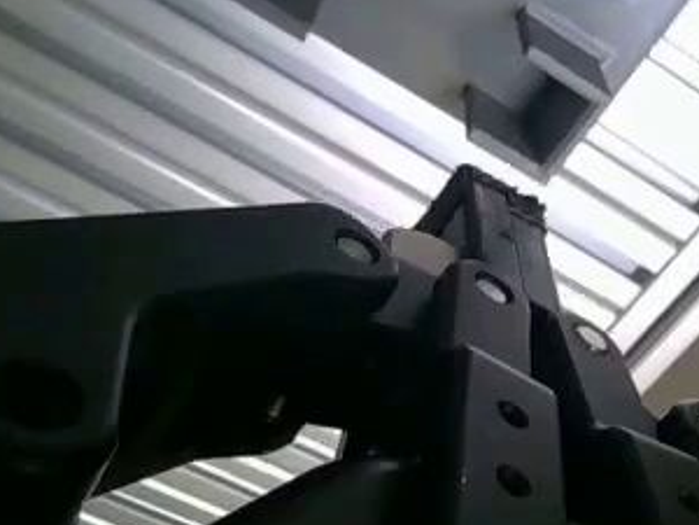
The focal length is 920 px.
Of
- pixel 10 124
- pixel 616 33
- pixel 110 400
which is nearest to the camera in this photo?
pixel 110 400

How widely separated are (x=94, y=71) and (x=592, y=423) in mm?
286

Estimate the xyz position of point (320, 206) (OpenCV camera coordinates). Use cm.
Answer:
(-0.3, -0.7, 10.9)

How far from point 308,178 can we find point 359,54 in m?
0.057

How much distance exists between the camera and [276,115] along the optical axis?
351 millimetres

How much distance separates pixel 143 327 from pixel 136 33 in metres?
0.271

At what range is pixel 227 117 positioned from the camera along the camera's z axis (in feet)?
1.158

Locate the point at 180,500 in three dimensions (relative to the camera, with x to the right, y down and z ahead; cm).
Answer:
(-8.1, 11.6, 46.3)

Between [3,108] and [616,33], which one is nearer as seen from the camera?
[616,33]

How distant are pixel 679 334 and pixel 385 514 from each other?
335 mm

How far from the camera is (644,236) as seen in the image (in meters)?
0.365

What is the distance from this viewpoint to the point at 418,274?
0.405 feet

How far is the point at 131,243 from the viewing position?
0.305ft

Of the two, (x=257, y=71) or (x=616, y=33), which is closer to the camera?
(x=616, y=33)

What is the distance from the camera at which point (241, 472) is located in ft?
1.480

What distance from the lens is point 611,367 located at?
0.119 metres

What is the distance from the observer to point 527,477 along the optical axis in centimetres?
8.2

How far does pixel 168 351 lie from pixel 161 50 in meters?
0.267

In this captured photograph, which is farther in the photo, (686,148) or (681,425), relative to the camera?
(686,148)

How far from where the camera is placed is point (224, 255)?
0.097 m

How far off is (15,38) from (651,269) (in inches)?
10.23

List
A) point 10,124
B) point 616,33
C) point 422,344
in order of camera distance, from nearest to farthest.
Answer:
1. point 422,344
2. point 616,33
3. point 10,124

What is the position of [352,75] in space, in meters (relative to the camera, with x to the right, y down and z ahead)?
(0.002, -0.068, 0.338)
